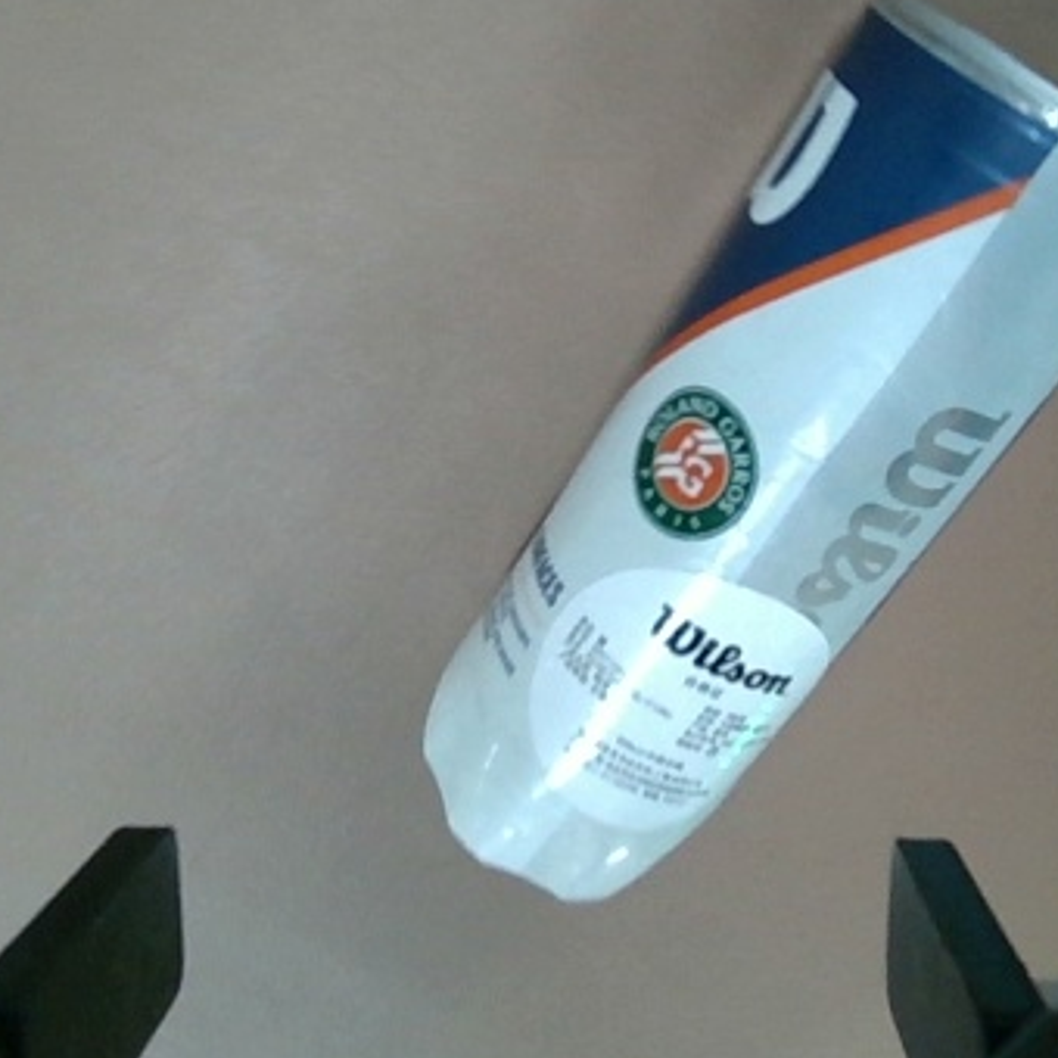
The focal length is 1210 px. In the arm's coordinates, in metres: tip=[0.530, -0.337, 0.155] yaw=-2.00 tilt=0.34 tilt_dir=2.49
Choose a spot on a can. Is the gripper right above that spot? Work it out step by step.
Can: pixel (947, 228)
Where the gripper would land: (597, 562)
Error right in the picture ≈ 0.063 m
Error up in the picture ≈ 0.073 m
Picture right, in the arm's axes = (cos(yaw), sin(yaw)) = (cos(-2.00), sin(-2.00)) = (-0.416, -0.909)
Picture up, in the arm's axes = (-sin(yaw), cos(yaw)) = (0.909, -0.416)
Move = error right · picture right + error up · picture up = 0.063 · (-0.416, -0.909) + 0.073 · (0.909, -0.416) = (0.040, -0.088) m
Target = tip + move = (0.530, -0.337) + (0.040, -0.088) = (0.570, -0.425) m
Length of the move = √(0.040² + (-0.088)²) = 0.097 m
Lined up (within 0.02 m)? 0.097 ≥ 0.02, so no
